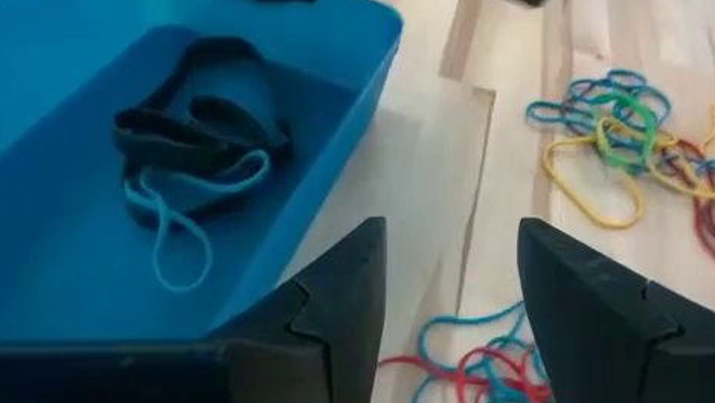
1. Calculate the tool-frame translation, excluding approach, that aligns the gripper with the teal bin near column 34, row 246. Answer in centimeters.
left by 19.1 cm, down by 6.7 cm
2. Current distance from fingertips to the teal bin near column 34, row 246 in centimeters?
23.0 cm
